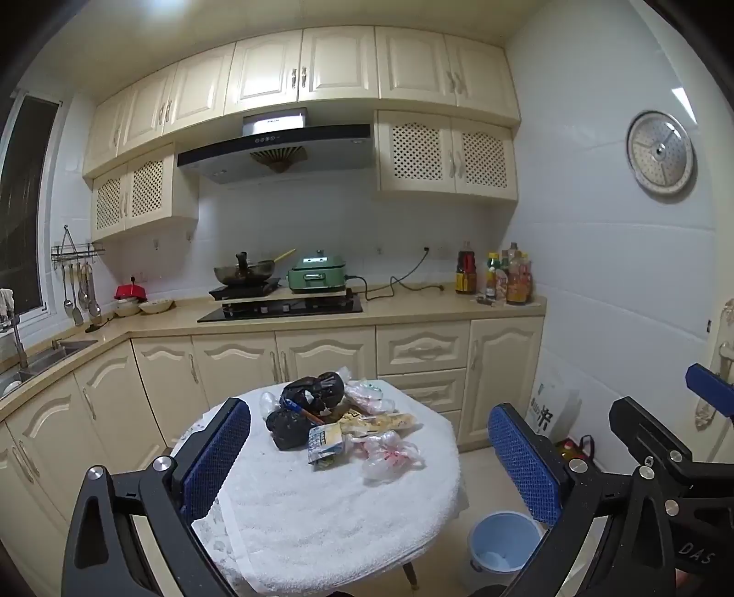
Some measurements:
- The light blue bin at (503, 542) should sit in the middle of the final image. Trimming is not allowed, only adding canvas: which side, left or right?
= right
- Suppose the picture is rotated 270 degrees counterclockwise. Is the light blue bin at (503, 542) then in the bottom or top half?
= bottom
